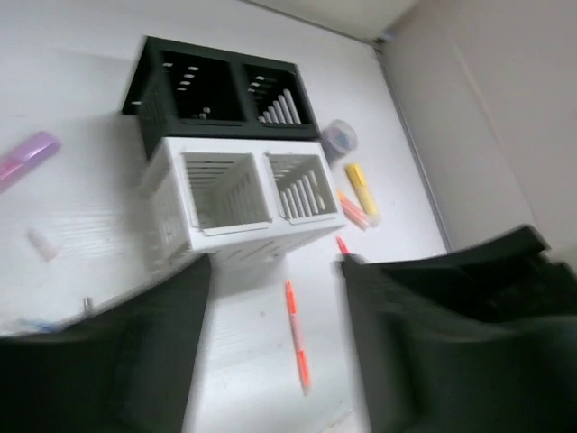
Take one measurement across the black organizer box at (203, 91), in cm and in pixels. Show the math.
True size ~ 21.4 cm
Endpoints: (125, 100), (301, 81)
Size in the image = sqrt((301 - 125)**2 + (100 - 81)**2) = 177 px
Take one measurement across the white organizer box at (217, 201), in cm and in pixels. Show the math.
True size ~ 21.6 cm
Endpoints: (149, 201), (338, 201)
Size in the image = 338 - 149 = 189 px
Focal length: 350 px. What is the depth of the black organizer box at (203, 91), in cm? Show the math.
Depth = focal length * true size / size in the image = 350 * 21.4 / 177 = 42.3 cm
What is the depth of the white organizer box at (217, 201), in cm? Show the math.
Depth = focal length * true size / size in the image = 350 * 21.6 / 189 = 40.0 cm
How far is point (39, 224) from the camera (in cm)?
34.6
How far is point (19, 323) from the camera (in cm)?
31.4
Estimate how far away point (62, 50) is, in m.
0.41
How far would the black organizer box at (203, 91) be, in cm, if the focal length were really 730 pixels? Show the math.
Depth = focal length * true size / size in the image = 730 * 21.4 / 177 = 88.3 cm
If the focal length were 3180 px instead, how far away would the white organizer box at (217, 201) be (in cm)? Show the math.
Depth = focal length * true size / size in the image = 3180 * 21.6 / 189 = 363.4 cm
